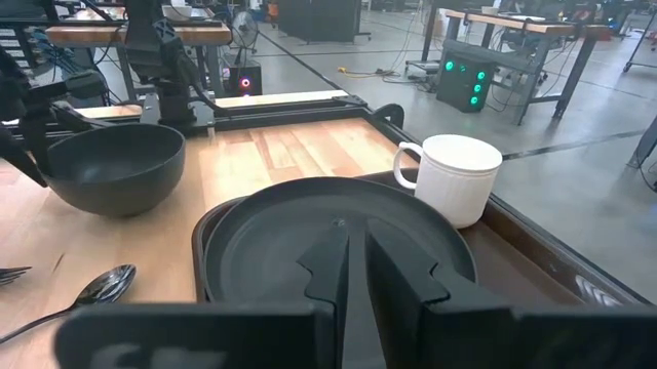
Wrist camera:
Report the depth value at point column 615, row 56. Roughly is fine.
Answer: Somewhere near 451 cm.
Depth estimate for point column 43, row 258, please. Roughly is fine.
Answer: Around 33 cm.
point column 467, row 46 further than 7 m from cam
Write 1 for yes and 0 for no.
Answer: 0
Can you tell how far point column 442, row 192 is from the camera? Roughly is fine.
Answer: Estimated at 39 cm.
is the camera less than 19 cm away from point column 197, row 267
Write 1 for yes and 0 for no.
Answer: 0
